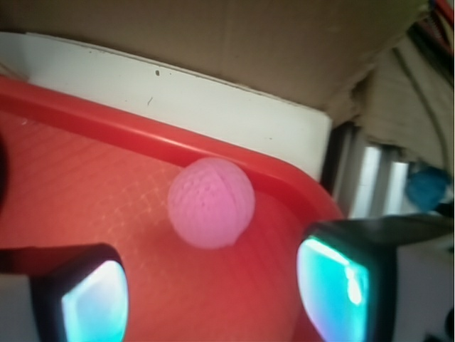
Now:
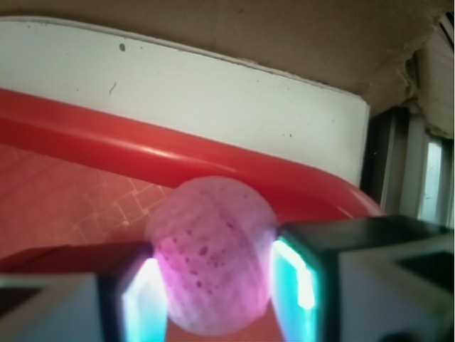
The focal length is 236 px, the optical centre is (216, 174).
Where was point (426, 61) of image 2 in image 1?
[371, 88]
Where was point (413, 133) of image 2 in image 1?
[357, 140]
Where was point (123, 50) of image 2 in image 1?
[158, 74]
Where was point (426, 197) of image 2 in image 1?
[362, 184]
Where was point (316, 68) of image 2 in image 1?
[290, 92]
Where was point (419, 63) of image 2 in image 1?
[365, 90]
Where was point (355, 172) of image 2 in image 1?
[317, 167]
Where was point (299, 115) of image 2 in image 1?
[278, 124]
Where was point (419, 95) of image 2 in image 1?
[363, 113]
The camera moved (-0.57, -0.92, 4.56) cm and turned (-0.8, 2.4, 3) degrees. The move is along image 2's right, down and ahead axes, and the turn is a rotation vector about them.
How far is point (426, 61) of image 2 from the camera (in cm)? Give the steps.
Same point in image 1: (371, 88)
Lens distortion: too large to triangulate
Depth by eye ≈ 8.6 cm
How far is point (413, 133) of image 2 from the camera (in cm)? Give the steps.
Same point in image 1: (357, 140)
Lens distortion: too large to triangulate
Depth by eye ≈ 9.2 cm
